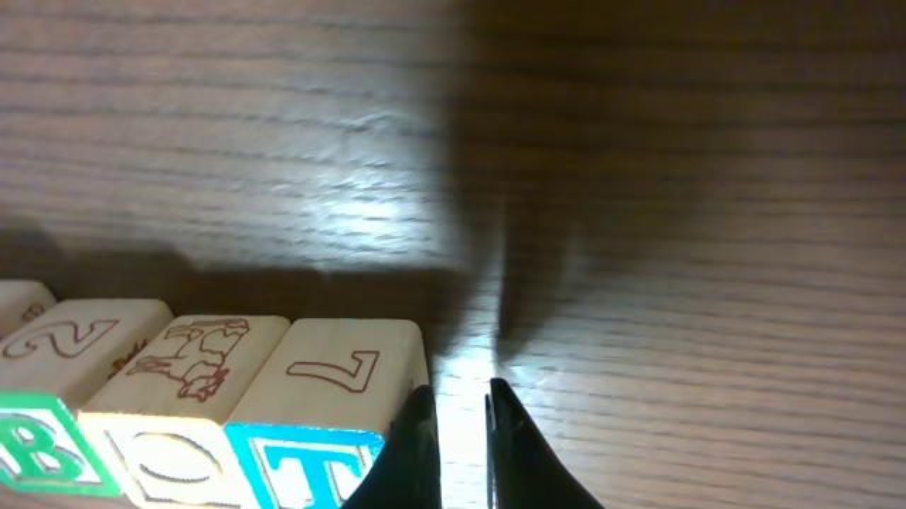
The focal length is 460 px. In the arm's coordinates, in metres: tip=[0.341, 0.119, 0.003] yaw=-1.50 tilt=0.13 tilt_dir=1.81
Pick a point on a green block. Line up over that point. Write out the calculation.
Green block: at (51, 464)
Going straight down, the gripper lands at: (456, 375)
Offset right in the picture ≈ -0.081 m
Offset up in the picture ≈ -0.008 m
Picture right, in the arm's axes = (cos(yaw), sin(yaw)) = (cos(-1.50), sin(-1.50)) = (0.071, -0.997)
Picture up, in the arm's axes = (-sin(yaw), cos(yaw)) = (0.997, 0.071)
Move = offset right × picture right + offset up × picture up = -0.081 × (0.071, -0.997) + (-0.008) × (0.997, 0.071) = (-0.014, 0.080) m
Target = tip + move = (0.341, 0.119) + (-0.014, 0.080) = (0.327, 0.199) m
Length of the move = √((-0.014)² + 0.080²) = 0.081 m
Lined up already (within 0.02 m)? 0.081 ≥ 0.02, so no
